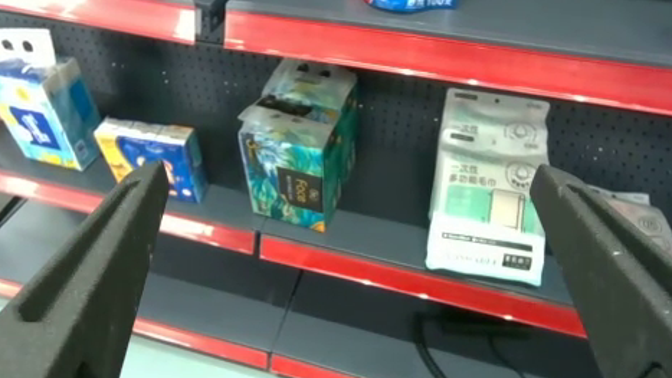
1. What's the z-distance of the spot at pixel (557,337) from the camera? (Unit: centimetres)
106.6 centimetres
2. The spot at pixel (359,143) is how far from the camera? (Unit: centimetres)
92.8 centimetres
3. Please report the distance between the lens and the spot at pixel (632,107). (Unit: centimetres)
44.8 centimetres
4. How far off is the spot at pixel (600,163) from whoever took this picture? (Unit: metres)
0.848 metres
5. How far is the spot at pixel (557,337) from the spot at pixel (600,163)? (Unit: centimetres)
43.8 centimetres
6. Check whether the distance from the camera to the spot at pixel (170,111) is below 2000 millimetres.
yes
